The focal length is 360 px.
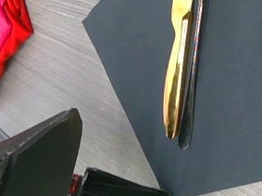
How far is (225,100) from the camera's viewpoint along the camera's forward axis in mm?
260

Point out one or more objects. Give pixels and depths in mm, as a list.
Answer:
- gold knife [181, 21]: 265 mm

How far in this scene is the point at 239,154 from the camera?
0.869 ft

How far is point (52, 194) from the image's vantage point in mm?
126

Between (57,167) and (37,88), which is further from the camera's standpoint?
(37,88)

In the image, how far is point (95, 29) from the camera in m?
0.363

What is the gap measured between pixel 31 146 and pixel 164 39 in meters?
0.199

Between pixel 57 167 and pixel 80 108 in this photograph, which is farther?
pixel 80 108

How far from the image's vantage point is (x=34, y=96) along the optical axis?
522mm

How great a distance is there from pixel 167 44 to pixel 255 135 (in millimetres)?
99

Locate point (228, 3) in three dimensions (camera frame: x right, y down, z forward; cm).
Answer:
(6.5, -6.4, 23.3)

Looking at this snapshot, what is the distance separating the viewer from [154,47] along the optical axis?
0.303m

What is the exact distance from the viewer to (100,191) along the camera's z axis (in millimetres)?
327

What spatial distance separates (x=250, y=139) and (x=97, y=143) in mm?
212

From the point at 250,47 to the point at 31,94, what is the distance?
14.47 inches

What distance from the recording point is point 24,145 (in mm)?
108

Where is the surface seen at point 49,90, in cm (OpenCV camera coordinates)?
(-10.1, -1.0, 48.2)

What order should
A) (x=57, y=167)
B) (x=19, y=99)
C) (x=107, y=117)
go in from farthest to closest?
(x=19, y=99) > (x=107, y=117) > (x=57, y=167)
